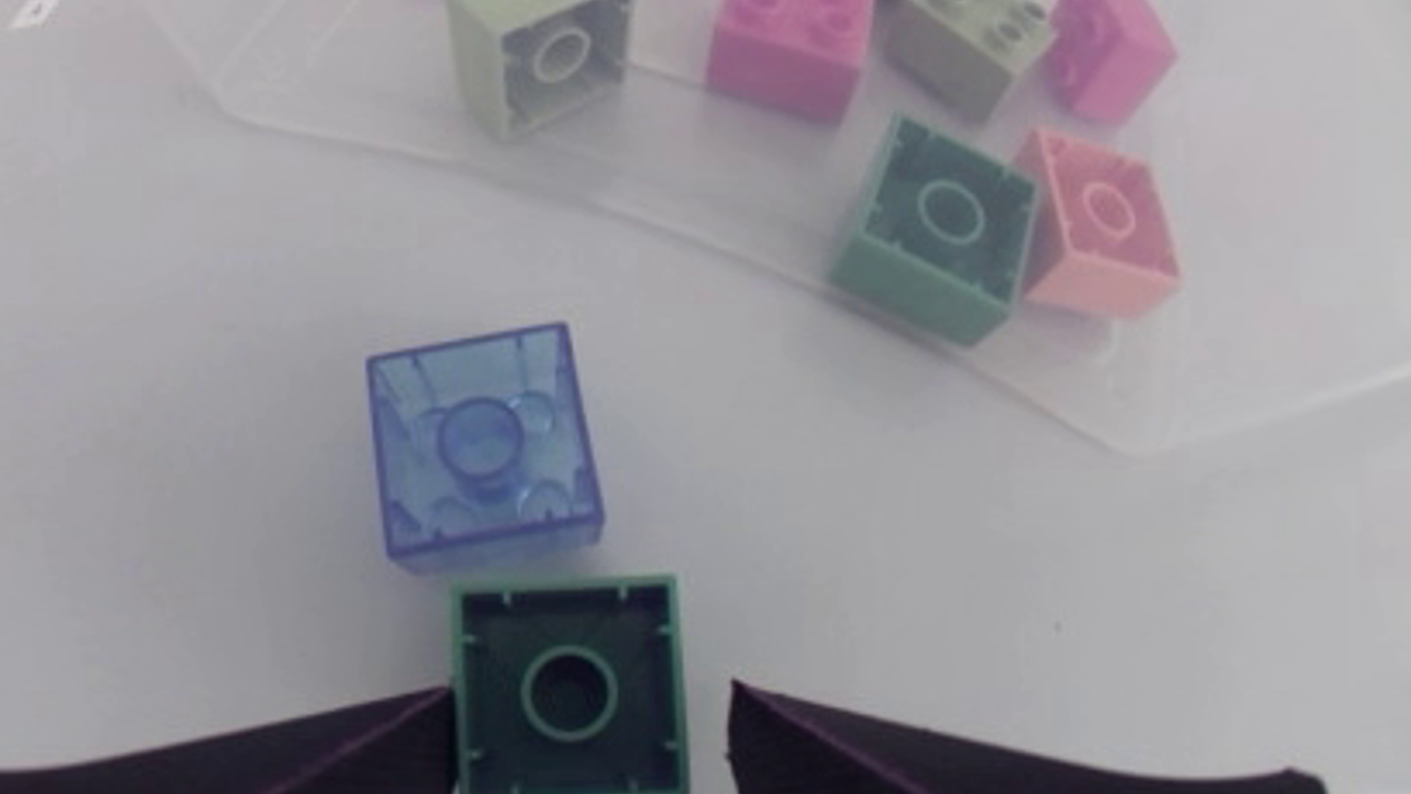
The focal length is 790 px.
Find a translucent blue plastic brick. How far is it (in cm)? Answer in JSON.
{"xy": [488, 474], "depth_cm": 11.2}
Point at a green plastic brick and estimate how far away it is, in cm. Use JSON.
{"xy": [564, 647], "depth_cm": 12.3}
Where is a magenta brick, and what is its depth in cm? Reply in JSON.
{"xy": [795, 18], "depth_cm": 13.7}
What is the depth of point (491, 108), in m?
0.144
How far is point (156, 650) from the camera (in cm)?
12.4
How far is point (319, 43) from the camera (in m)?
0.157
